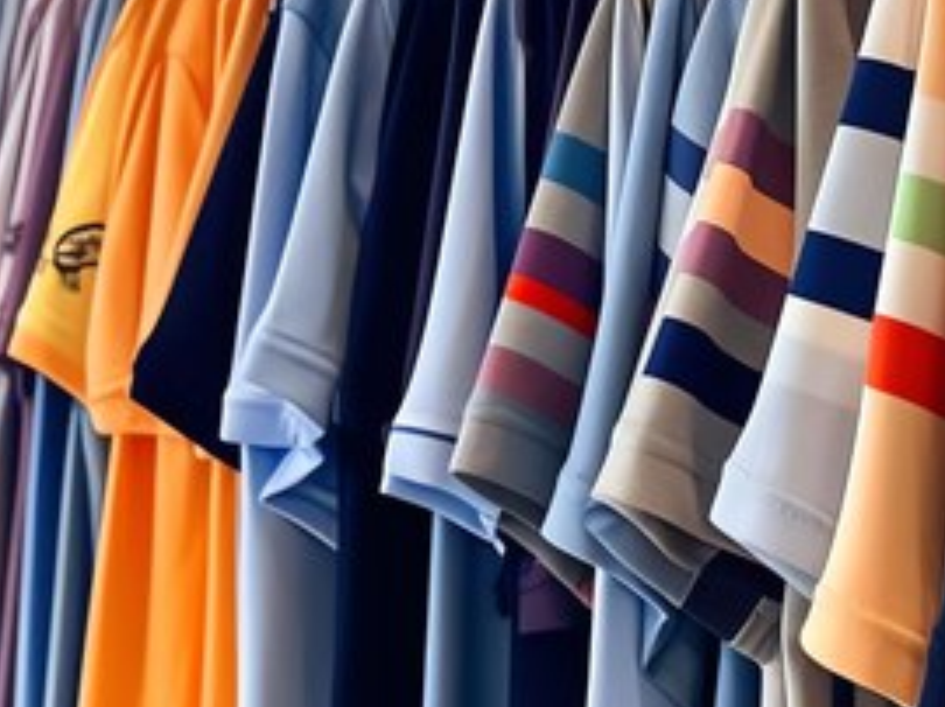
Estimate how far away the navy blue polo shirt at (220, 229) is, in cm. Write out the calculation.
Edge pixels: (271, 14), (228, 465)
Actual size ≈ 28.7 cm
Size in pixels = √((271 − 228)² + (465 − 14)²) = 453 px
Focal length ≈ 2630 px
Depth = focal length × actual size / size in pixels = 2630 × 28.7 / 453 = 166.6 cm
